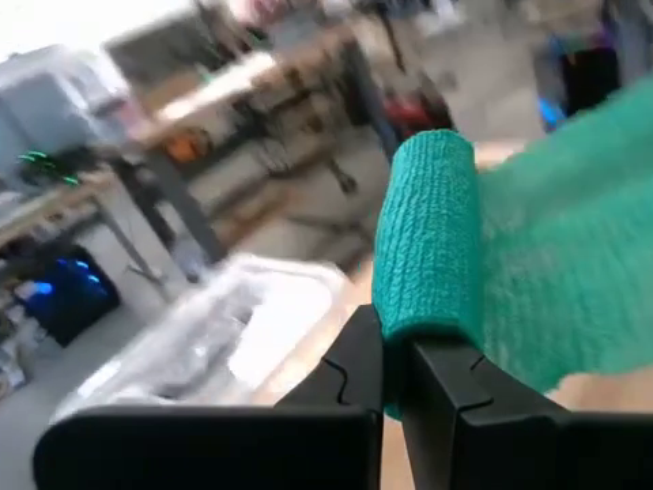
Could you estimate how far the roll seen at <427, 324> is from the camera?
0.09 meters
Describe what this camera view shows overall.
A black gripper in the foreground holds a piece of green knitted-looking fabric, part of which is rolled up while the rest stretches off to the right. Behind it, blurred and tilted, are a clear plastic container and a cluttered room with workbenches and dark boxes with glowing lights.
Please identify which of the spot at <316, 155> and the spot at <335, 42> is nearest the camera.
The spot at <335, 42>
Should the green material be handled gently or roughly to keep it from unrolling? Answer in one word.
Gently
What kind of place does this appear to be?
A cluttered workshop or lab
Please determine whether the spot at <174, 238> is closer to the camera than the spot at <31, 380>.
Yes
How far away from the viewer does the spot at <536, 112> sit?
2.73 meters
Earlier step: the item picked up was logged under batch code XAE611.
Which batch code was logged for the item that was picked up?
The batch code logged was XAE611.
